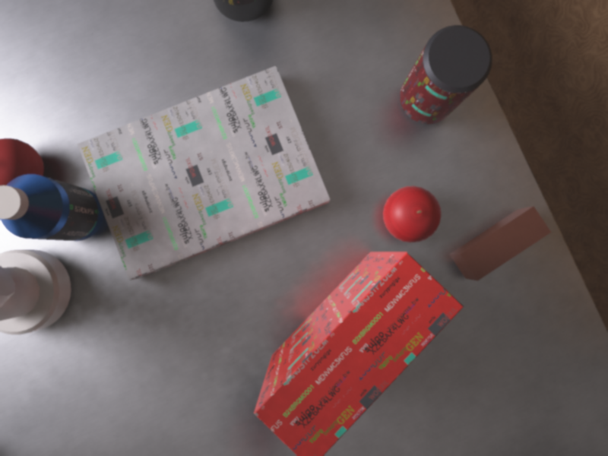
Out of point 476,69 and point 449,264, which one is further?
point 449,264

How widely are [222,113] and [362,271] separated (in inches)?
9.40

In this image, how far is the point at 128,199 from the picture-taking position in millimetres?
547

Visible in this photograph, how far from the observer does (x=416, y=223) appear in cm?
51.8

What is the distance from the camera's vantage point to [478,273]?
532 millimetres

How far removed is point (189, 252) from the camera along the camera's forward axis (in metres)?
0.544

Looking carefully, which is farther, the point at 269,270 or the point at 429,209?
the point at 269,270

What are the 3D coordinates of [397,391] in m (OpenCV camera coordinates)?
(0.109, 0.189, 0.565)

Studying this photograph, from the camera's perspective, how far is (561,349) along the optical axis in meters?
0.567

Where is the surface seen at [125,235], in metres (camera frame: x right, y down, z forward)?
(-0.199, 0.009, 0.545)

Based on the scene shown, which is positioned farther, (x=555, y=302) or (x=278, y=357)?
(x=555, y=302)

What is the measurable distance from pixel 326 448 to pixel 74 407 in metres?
0.352

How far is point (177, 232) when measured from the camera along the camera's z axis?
1.788 feet

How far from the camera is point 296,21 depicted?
58.7cm

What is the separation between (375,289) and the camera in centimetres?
36.6

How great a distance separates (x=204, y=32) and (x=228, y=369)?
0.403m

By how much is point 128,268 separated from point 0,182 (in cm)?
16.2
